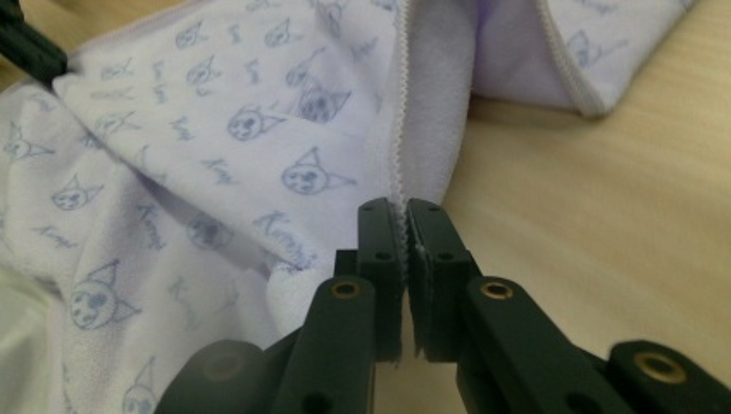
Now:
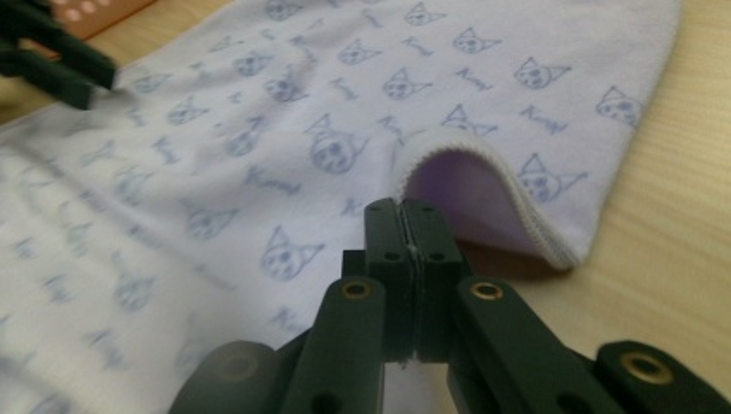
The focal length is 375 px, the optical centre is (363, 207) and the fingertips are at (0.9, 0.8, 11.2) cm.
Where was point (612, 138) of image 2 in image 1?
[660, 14]
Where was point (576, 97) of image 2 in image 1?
out of view
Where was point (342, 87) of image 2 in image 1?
out of view
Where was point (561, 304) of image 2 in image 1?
[592, 143]
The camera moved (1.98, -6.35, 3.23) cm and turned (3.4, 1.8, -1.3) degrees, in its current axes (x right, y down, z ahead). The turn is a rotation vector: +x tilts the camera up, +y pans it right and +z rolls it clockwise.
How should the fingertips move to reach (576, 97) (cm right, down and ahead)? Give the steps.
Match in image 1: out of view, so can't triangulate
Estimated depth: about 18.4 cm
Right of the camera = (x - centre x) * depth / focal length = (576 - 363) * 18.4 / 375 = 10.5 cm
Down from the camera = (y - centre y) * depth / focal length = (97 - 207) * 18.4 / 375 = -5.4 cm
From the fingertips = (right, down, depth) - fingertips = (10.5, -5.4, 18.4) - (0.9, 0.8, 11.2) = (9.6, -6.2, 7.2) cm
Between the fingers? no
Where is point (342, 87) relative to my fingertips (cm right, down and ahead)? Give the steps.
Match in image 1: out of view, so can't triangulate
Estimated depth: about 22.8 cm
Right of the camera = (x - centre x) * depth / focal length = (342 - 363) * 22.8 / 375 = -1.3 cm
Down from the camera = (y - centre y) * depth / focal length = (87 - 207) * 22.8 / 375 = -7.3 cm
From the fingertips = (right, down, depth) - fingertips = (-1.3, -7.3, 22.8) - (0.9, 0.8, 11.2) = (-2.2, -8.1, 11.6) cm
Between the fingers? no
